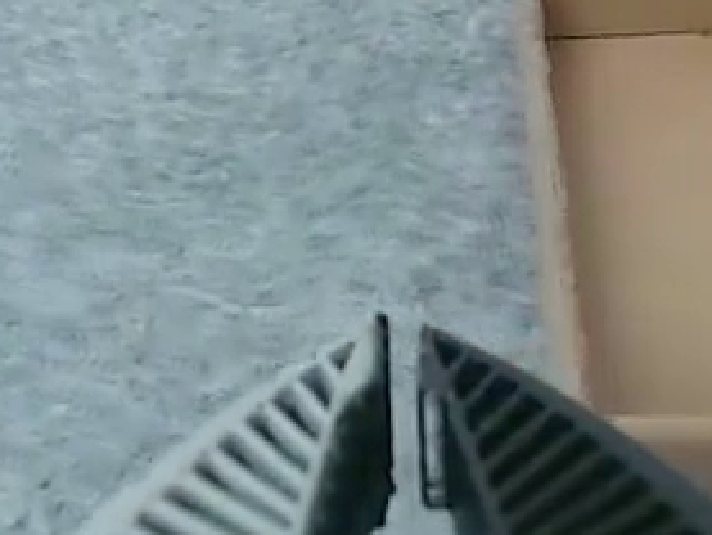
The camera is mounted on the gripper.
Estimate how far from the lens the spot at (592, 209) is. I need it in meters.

0.29 meters

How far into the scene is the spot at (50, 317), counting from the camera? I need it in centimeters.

29 centimeters

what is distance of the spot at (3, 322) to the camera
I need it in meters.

0.29 meters

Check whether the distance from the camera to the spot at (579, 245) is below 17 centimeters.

no

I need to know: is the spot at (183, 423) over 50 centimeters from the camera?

no

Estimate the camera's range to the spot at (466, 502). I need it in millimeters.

108 millimeters

